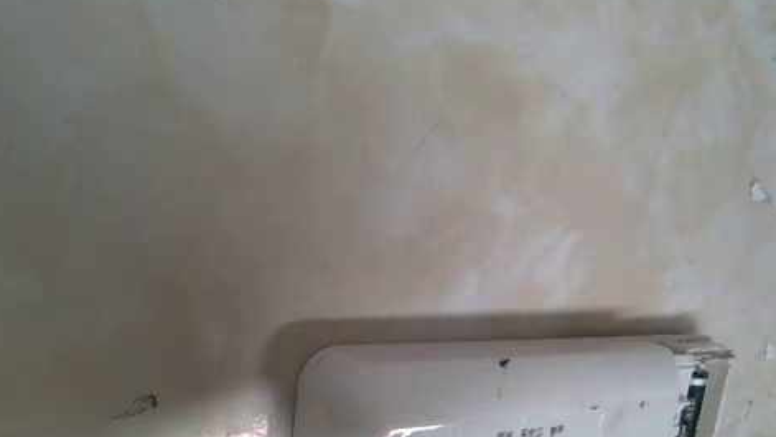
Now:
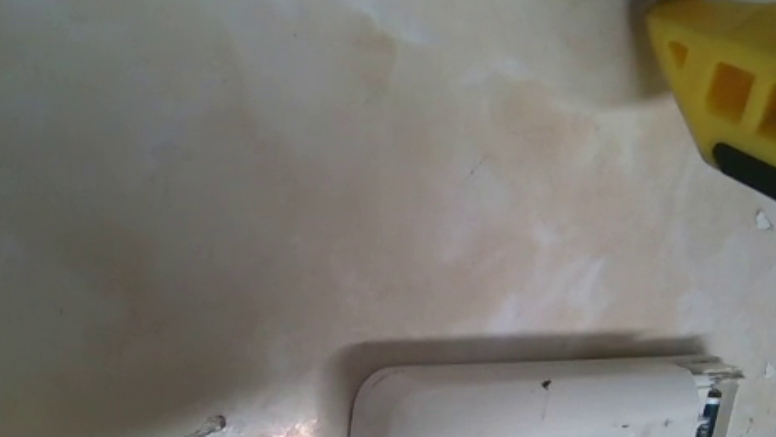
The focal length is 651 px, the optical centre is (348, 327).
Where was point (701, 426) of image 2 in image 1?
[685, 408]
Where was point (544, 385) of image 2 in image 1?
[502, 364]
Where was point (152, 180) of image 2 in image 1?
[64, 152]
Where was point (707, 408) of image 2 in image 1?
[691, 389]
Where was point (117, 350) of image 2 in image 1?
[35, 328]
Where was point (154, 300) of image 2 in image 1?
[72, 277]
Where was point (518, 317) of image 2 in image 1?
[480, 294]
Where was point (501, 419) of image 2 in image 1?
[452, 400]
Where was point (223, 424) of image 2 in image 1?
[154, 404]
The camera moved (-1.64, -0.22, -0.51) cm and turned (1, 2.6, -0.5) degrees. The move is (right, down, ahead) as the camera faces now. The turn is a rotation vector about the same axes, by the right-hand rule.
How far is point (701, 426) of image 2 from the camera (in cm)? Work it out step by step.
In image 1: (685, 408)
Lens distortion: small
With the camera's turn undone = (685, 408) rotated by (-1, -2.6, 0.5) degrees = (648, 420)
Parallax in x = 648 - 701 = -53 px
Pixels from centre = 648 - 348 = 300 px
Depth = (focal length · move right - pixels from centre · move ahead) / parallax = (651 · (-1.64) - 300 · (-0.51)) / (-53) = (-1067.64 - (-153)) / (-53) = -914.64 / (-53) = 17.3 cm
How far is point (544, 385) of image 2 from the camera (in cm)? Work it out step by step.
In image 1: (502, 364)
Lens distortion: small
With the camera's turn undone = (502, 364) rotated by (-1, -2.6, 0.5) degrees = (471, 376)
Parallax in x = 471 - 544 = -73 px
Pixels from centre = 471 - 348 = 123 px
Depth = (focal length · move right - pixels from centre · move ahead) / parallax = (651 · (-1.64) - 123 · (-0.51)) / (-73) = (-1067.64 - (-62.73)) / (-73) = -1004.91 / (-73) = 13.8 cm
